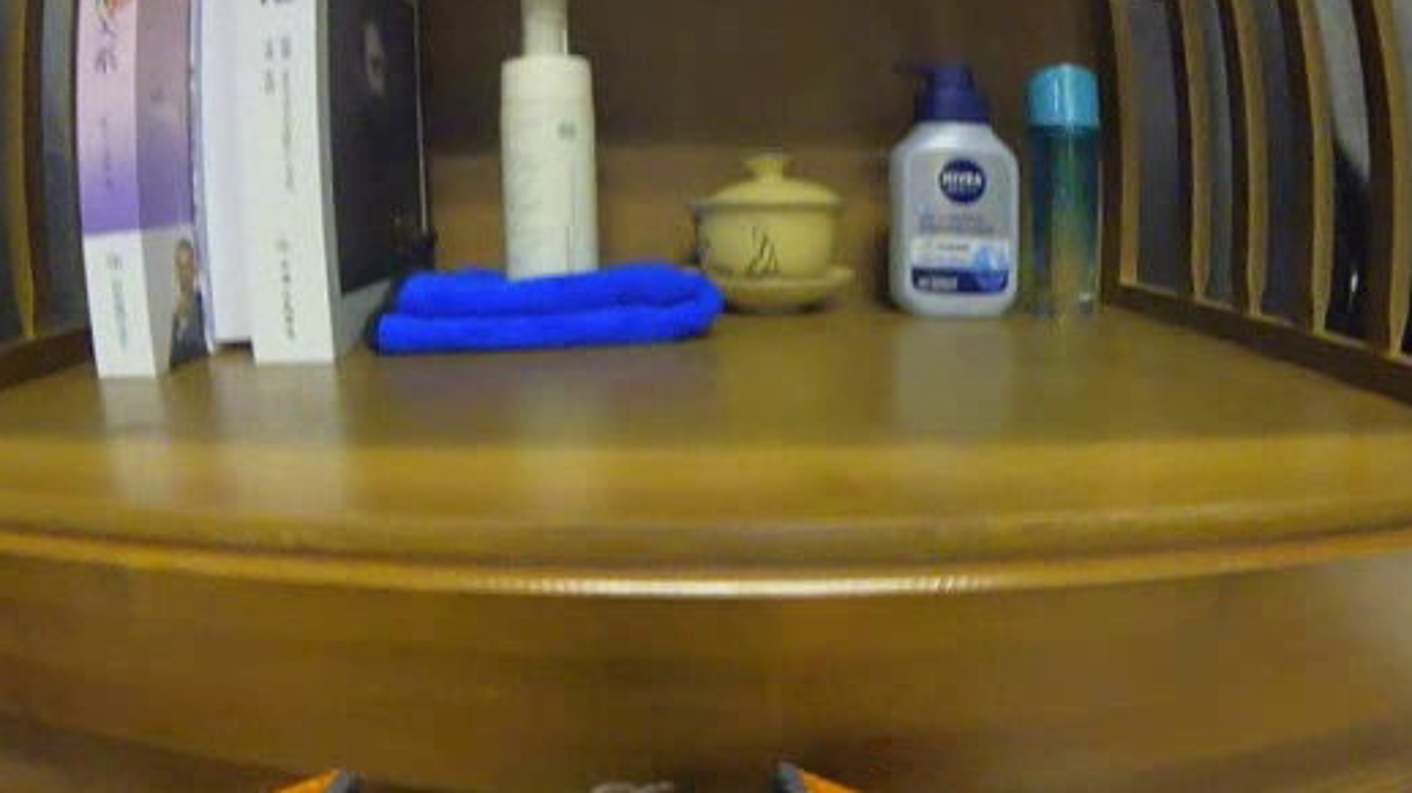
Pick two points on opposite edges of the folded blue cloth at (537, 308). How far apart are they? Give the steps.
Physical size ≈ 13.4 cm
Edges: (379, 316), (722, 300)
Apparent size = √((722 − 379)² + (316 − 300)²) = 343 px
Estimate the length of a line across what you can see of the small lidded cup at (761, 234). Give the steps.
Physical size ≈ 6.9 cm
Edges: (693, 234), (840, 234)
Apparent size = 840 − 693 = 147 px
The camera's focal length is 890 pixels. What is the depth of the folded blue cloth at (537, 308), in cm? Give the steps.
Distance = focal length × physical size ÷ apparent size = 890 × 13.4 ÷ 343 = 34.8 cm
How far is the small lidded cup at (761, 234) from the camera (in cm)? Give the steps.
Distance = focal length × physical size ÷ apparent size = 890 × 6.9 ÷ 147 = 41.8 cm
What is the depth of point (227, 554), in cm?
16.0
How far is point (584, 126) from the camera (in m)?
0.378
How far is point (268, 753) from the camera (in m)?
0.163
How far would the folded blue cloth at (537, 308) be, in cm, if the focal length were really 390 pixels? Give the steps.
Distance = focal length × physical size ÷ apparent size = 390 × 13.4 ÷ 343 = 15.2 cm
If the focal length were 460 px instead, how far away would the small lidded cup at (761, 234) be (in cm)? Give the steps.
Distance = focal length × physical size ÷ apparent size = 460 × 6.9 ÷ 147 = 21.6 cm
